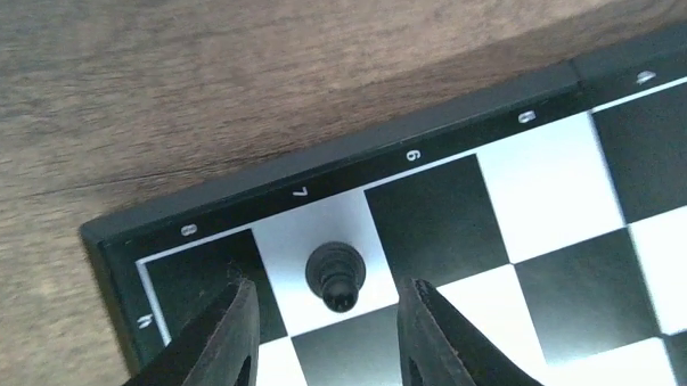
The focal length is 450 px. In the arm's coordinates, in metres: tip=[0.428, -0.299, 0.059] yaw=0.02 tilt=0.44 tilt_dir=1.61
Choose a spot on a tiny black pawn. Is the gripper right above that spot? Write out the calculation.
Tiny black pawn: pixel (335, 276)
Spot straight below the gripper: (329, 303)
Offset right in the image ≈ 0.001 m
Offset up in the image ≈ 0.005 m
Image right, in the arm's axes = (cos(yaw), sin(yaw)) = (cos(0.02), sin(0.02)) = (1.000, 0.020)
Image up, in the arm's axes = (-sin(yaw), cos(yaw)) = (-0.020, 1.000)
Move = offset right × image right + offset up × image up = 0.001 × (1.000, 0.020) + 0.005 × (-0.020, 1.000) = (0.001, 0.005) m
New position = tip + move = (0.428, -0.299) + (0.001, 0.005) = (0.429, -0.294) m
Distance to move = √(0.001² + 0.005²) = 0.005 m
Lined up (within 0.02 m)? 0.005 < 0.02, so yes
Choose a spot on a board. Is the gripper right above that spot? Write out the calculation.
Board: pixel (449, 124)
Spot straight below the gripper: (329, 303)
Offset right in the image ≈ 0.032 m
Offset up in the image ≈ 0.040 m
Image right, in the arm's axes = (cos(yaw), sin(yaw)) = (cos(0.02), sin(0.02)) = (1.000, 0.020)
Image up, in the arm's axes = (-sin(yaw), cos(yaw)) = (-0.020, 1.000)
Move = offset right × image right + offset up × image up = 0.032 × (1.000, 0.020) + 0.040 × (-0.020, 1.000) = (0.031, 0.041) m
New position = tip + move = (0.428, -0.299) + (0.031, 0.041) = (0.459, -0.258) m
Distance to move = √(0.031² + 0.041²) = 0.051 m
Lined up (within 0.02 m)? 0.051 ≥ 0.02, so no
